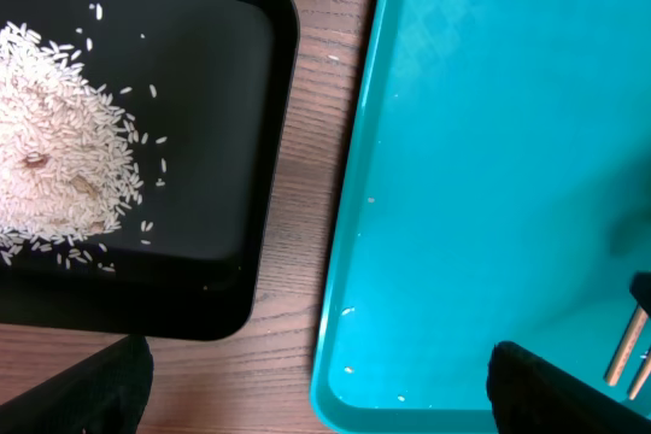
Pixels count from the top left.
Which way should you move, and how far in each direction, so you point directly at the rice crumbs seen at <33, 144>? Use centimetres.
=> Jog 14.5 cm left and 2.0 cm up.
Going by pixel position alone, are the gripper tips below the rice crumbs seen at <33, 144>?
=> Yes.
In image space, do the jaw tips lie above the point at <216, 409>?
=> Yes.
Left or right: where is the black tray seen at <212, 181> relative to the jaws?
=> Hmm, left.
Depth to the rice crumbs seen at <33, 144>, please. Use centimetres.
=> It's 19.6 cm away.
